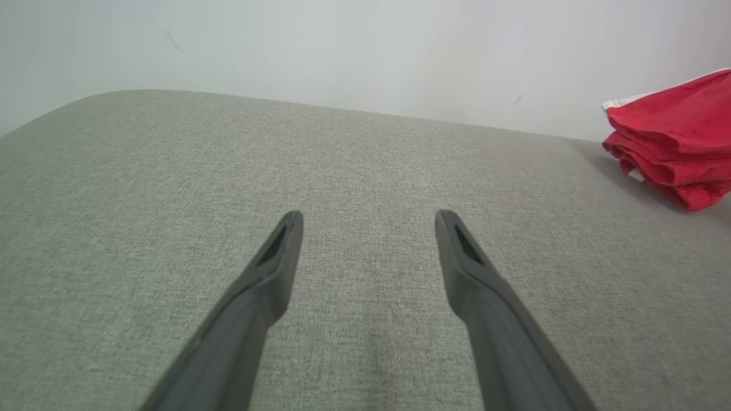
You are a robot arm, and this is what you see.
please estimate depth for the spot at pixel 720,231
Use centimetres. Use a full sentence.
Measured from the camera, the spot at pixel 720,231 is 26.2 cm away.

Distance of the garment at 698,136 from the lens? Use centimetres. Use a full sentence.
In camera coordinates, the garment at 698,136 has a depth of 26.6 cm.

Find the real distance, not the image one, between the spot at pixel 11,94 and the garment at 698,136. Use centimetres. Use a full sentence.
Measured point to point, the spot at pixel 11,94 and the garment at 698,136 are 90.0 cm apart.

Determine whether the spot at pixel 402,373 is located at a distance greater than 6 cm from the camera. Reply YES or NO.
YES

